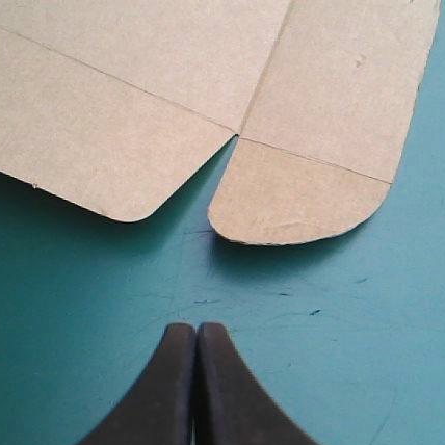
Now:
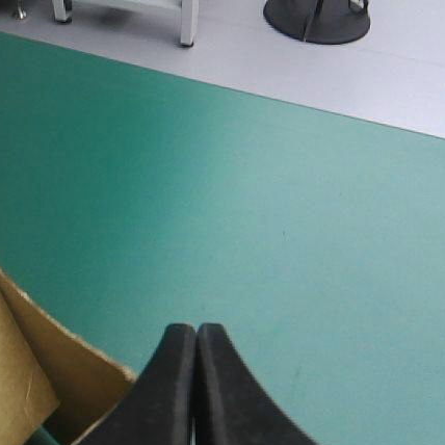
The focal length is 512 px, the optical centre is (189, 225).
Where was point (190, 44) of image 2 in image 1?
out of view
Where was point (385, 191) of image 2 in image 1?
out of view
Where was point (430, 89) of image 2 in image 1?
out of view
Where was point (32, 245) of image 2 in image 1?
out of view
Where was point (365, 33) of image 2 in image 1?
out of view
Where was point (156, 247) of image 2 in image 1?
out of view
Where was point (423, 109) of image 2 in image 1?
out of view
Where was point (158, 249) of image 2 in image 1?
out of view
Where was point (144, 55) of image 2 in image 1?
out of view
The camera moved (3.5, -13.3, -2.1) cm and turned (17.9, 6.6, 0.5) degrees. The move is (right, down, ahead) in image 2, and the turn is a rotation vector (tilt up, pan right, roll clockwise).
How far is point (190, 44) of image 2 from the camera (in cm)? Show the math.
In image 1: out of view, so can't triangulate
Depth: about 194.4 cm
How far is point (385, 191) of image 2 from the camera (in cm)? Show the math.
In image 1: out of view, so can't triangulate
Depth: about 56.2 cm
